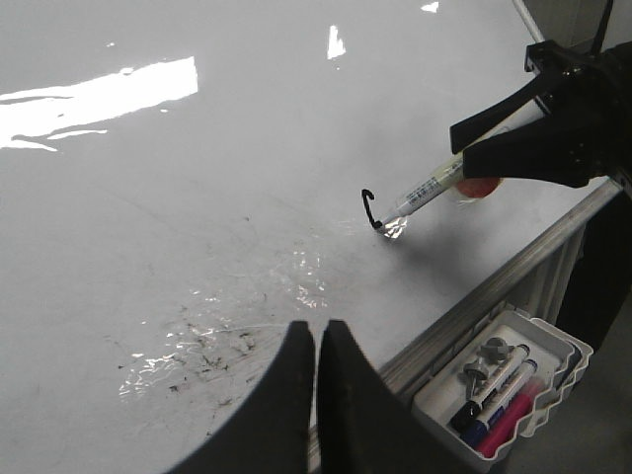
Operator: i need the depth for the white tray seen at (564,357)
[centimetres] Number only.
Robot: 53.9
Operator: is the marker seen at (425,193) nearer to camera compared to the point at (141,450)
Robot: Nope.
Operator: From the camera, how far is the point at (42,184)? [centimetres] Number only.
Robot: 23.6
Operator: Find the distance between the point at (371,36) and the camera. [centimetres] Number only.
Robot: 40.1
